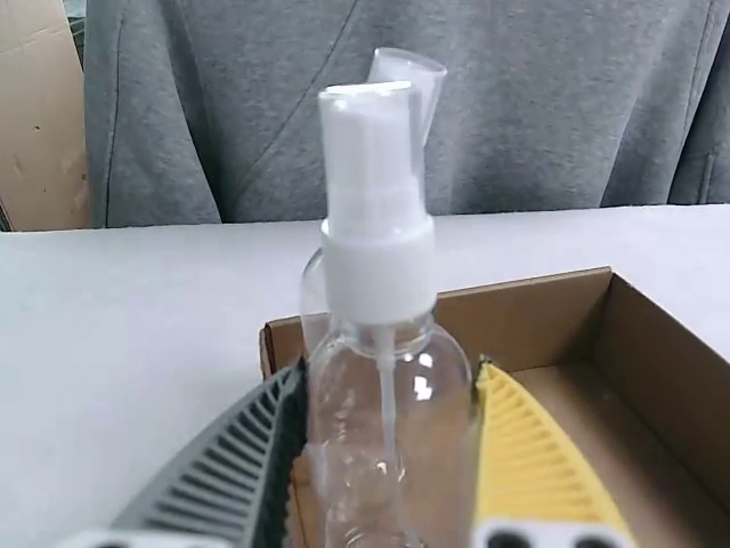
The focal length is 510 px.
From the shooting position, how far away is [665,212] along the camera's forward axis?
432mm

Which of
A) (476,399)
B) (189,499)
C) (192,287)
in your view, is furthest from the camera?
(192,287)

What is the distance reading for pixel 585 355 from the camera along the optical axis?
288 mm

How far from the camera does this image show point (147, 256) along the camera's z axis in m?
0.382

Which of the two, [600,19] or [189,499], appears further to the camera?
[600,19]

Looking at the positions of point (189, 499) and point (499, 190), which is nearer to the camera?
point (189, 499)

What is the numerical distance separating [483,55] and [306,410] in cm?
34.1

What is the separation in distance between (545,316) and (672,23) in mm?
270

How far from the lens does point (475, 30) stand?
370 mm

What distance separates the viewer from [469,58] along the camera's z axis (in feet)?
1.254

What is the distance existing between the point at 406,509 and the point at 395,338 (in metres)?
0.040

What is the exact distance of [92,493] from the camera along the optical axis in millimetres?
226

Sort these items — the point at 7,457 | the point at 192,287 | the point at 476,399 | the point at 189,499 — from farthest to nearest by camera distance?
the point at 192,287 > the point at 7,457 > the point at 476,399 > the point at 189,499

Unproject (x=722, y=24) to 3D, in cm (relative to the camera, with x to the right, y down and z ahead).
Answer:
(27.3, -19.3, 39.2)

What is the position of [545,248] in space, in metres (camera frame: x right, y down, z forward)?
(0.135, -0.021, 0.390)

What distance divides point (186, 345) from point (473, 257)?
20.7cm

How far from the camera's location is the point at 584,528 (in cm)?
7.7

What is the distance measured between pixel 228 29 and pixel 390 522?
0.355 meters

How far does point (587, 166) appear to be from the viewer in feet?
1.455

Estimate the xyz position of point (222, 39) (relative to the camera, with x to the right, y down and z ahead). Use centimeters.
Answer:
(-10.3, -16.9, 37.0)

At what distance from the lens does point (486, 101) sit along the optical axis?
0.406 meters

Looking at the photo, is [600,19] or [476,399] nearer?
[476,399]
